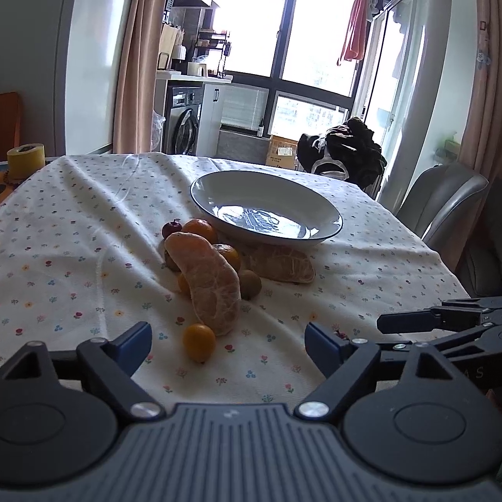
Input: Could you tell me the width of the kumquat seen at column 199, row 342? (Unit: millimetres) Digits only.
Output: 24
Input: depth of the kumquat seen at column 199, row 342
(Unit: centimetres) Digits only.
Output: 19.9
